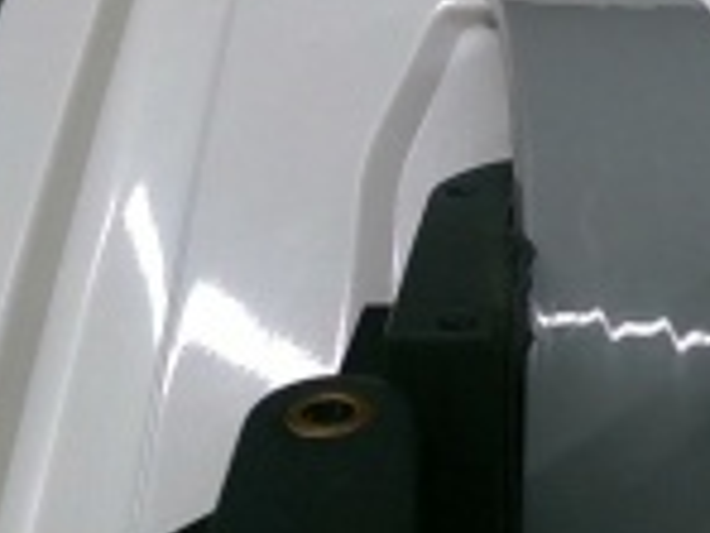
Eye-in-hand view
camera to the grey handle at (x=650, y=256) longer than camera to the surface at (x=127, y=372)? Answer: no
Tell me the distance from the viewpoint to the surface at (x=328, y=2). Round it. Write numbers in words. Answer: twenty-one centimetres
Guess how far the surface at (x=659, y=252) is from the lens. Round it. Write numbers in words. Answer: nine centimetres
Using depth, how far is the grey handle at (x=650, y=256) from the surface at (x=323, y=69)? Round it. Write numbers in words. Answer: thirteen centimetres
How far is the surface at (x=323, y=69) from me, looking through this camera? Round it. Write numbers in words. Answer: twenty centimetres
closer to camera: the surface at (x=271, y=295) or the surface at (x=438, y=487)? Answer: the surface at (x=438, y=487)
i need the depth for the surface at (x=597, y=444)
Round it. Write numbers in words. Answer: eight centimetres
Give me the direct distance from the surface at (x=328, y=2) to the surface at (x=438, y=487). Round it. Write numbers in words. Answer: fifteen centimetres
